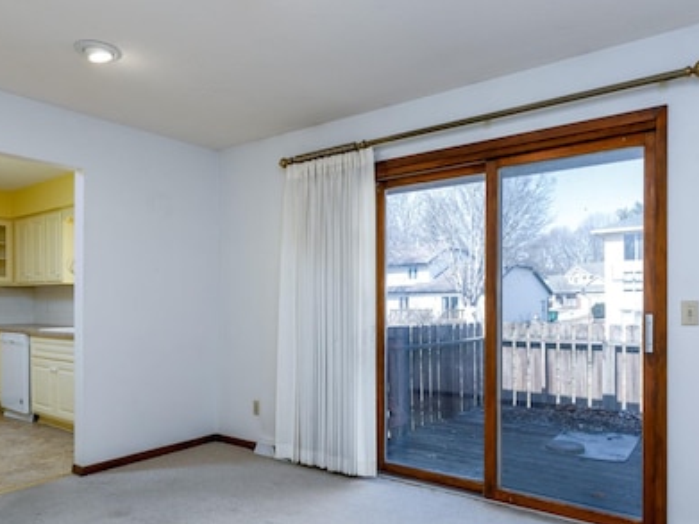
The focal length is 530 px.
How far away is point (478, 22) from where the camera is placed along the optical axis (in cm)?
256

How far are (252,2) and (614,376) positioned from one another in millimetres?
2569

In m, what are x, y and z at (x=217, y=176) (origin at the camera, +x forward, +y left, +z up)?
(4.86, 1.15, 0.74)

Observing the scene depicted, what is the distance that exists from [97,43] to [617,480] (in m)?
3.65

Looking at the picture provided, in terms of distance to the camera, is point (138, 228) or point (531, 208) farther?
point (138, 228)

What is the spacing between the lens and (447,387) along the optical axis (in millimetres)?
3531

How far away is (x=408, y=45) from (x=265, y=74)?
883mm

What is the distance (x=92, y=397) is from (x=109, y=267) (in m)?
0.95

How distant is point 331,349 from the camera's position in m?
3.72

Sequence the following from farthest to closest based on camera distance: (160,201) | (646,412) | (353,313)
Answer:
(160,201) → (353,313) → (646,412)

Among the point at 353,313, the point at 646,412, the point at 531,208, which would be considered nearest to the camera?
the point at 646,412

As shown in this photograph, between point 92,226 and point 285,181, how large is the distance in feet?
4.65

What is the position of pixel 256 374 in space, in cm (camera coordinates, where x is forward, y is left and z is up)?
(439, 76, -95)

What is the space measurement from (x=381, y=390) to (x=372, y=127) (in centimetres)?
184

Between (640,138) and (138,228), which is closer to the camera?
(640,138)

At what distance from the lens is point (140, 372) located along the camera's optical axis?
4.16 metres

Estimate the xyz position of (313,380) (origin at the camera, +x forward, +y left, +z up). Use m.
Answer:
(3.80, 0.25, -0.87)

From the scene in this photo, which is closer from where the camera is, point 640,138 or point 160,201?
point 640,138

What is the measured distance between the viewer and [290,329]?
13.1 feet

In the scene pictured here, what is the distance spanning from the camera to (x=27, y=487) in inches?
137

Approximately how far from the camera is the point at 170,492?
131 inches

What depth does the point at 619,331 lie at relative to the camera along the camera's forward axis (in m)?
2.71

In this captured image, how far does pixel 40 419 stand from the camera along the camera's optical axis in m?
5.33
